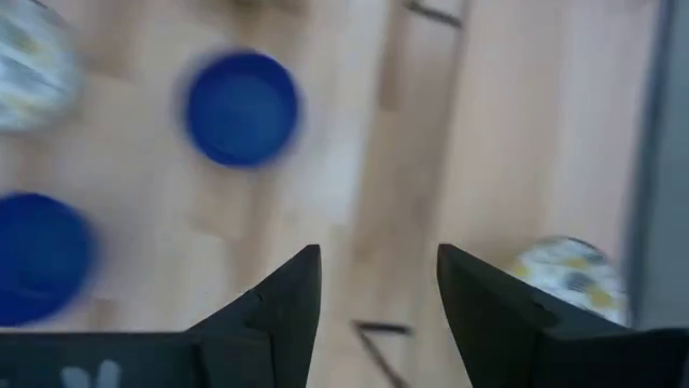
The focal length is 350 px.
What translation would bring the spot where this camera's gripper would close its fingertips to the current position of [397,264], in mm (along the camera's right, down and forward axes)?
(53, 65, 320)

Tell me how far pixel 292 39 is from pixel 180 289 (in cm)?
30.1

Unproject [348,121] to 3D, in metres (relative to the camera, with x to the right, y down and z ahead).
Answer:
(0.003, -0.088, 0.414)

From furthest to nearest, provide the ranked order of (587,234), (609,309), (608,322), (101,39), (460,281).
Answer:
(101,39) > (587,234) > (609,309) > (460,281) > (608,322)

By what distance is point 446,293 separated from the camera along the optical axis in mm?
99

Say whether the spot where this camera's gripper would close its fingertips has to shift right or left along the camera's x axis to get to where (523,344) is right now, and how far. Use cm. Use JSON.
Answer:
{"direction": "right", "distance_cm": 2.2}

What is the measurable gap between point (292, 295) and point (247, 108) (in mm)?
345

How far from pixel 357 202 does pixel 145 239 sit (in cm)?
23.2

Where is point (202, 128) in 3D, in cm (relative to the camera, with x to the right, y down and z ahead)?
(-14.9, -7.0, 36.5)

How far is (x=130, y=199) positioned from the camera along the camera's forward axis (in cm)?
35.8

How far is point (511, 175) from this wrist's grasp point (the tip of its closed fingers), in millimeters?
224

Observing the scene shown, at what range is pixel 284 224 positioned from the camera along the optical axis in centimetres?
39.6

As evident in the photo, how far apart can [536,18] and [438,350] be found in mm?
293

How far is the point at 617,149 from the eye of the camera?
1.072 feet

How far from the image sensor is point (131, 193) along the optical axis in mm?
358

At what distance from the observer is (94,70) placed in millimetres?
350

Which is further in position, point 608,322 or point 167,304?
point 167,304

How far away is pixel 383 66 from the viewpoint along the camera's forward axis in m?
0.424

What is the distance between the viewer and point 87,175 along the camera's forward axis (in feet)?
1.143

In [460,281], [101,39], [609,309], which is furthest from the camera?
[101,39]

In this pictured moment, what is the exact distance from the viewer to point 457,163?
0.911 ft

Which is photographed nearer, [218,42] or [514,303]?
[514,303]

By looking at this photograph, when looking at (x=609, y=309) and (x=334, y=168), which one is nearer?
(x=609, y=309)

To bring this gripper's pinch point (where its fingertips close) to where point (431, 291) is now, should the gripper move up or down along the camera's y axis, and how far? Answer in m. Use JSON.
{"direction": "down", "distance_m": 0.057}

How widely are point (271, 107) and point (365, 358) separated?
1.026 feet

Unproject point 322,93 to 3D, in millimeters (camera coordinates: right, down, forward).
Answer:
(-27, -119, 406)

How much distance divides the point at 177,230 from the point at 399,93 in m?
0.300
